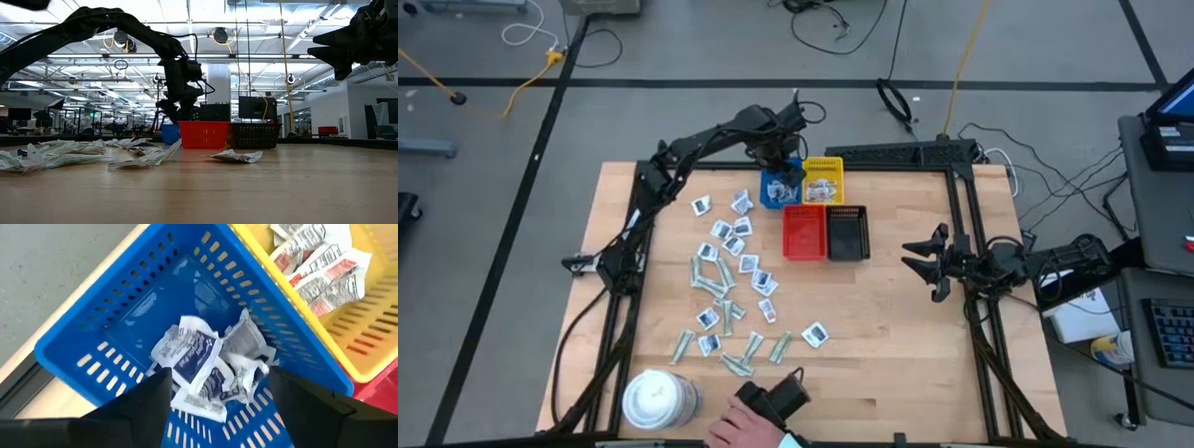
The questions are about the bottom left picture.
To center the blue tray near (118, 311) on the tool axis, the gripper moves 66 mm left and 26 mm up.
The range from the camera to the blue tray near (118, 311) is 137 mm.
